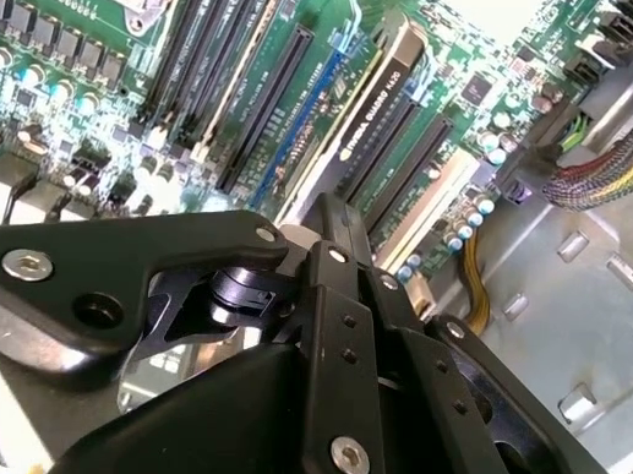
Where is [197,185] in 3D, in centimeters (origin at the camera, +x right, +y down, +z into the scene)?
(-6.3, -2.7, 25.7)

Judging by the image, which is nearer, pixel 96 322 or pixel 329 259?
pixel 96 322

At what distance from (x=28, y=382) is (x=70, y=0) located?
0.206 m

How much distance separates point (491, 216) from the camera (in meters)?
0.273

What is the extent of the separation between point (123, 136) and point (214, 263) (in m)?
0.170

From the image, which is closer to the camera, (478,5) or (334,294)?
(334,294)

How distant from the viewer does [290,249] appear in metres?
0.127

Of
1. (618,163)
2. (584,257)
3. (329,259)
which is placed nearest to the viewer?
(329,259)

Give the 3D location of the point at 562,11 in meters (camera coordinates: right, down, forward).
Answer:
(0.113, -0.104, 0.222)

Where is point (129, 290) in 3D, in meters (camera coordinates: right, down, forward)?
(-0.029, 0.008, 0.075)

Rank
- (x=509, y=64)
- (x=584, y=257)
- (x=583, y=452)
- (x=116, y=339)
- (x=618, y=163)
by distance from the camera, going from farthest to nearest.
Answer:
(x=509, y=64) → (x=584, y=257) → (x=618, y=163) → (x=583, y=452) → (x=116, y=339)

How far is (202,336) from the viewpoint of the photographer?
10.9 centimetres

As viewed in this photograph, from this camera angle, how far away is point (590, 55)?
0.230 meters

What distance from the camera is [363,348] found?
0.283 ft

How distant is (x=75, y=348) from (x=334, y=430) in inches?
1.43

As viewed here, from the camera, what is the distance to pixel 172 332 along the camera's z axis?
103mm

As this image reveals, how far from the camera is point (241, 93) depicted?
0.234 m

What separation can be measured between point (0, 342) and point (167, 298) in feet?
0.119

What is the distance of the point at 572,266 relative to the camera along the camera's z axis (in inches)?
8.34

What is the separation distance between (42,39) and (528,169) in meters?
0.218

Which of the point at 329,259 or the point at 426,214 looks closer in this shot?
the point at 329,259

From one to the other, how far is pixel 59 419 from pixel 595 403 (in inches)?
7.10

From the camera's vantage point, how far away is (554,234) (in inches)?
9.05
